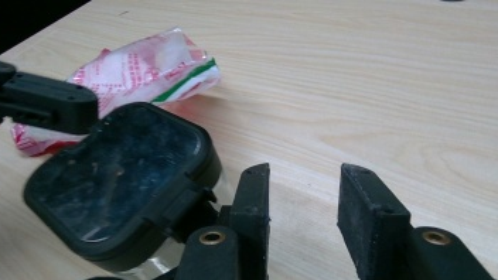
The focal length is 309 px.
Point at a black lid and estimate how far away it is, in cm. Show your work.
Location: (121, 184)
Edges: (62, 239), (195, 125)
Size in the image = √((195 − 62)² + (239 − 125)²) = 175 px
True size ≈ 7.4 cm
Distance = focal length × true size ÷ size in the image = 309 × 7.4 ÷ 175 = 13.1 cm
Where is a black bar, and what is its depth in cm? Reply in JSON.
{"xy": [35, 99], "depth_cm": 15.4}
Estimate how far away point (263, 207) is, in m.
0.077
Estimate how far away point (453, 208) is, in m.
0.195
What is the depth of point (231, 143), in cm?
26.0
